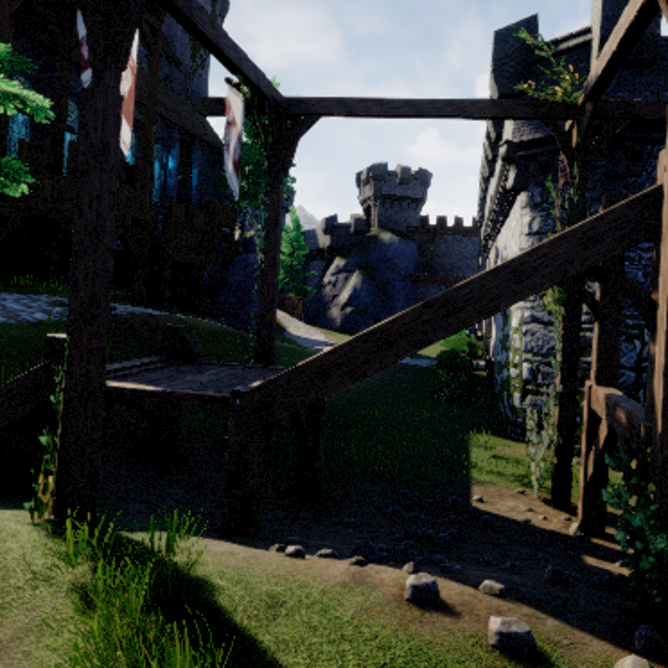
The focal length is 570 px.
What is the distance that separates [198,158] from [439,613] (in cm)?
3936

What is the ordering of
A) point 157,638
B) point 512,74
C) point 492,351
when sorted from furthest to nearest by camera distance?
point 492,351 > point 512,74 > point 157,638

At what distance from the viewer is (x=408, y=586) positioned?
4952mm

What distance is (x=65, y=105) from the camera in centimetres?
2300

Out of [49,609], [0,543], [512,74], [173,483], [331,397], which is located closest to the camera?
[49,609]

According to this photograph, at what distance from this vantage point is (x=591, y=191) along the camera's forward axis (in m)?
14.1

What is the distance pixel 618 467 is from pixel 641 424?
1082 mm

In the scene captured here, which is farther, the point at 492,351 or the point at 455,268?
the point at 455,268

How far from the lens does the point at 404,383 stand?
82.9 ft

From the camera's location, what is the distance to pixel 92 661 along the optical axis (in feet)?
14.2

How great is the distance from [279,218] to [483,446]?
27.0 ft

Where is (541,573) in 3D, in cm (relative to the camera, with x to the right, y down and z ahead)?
(260, 293, 720)

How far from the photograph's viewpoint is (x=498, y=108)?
35.2ft

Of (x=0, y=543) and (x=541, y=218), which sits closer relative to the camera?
(x=0, y=543)

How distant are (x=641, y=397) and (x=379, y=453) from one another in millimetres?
6649

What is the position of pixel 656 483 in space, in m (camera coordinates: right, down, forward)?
(3.02, 1.38, 5.26)

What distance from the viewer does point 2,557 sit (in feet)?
18.2

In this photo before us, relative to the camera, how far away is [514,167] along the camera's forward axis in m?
15.8

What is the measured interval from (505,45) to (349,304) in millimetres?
40338

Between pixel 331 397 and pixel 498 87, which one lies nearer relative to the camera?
pixel 498 87

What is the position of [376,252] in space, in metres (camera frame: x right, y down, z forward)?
(4.51, -8.56, 57.73)

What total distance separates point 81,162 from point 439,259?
5848cm

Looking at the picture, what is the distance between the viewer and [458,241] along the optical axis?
61971 mm
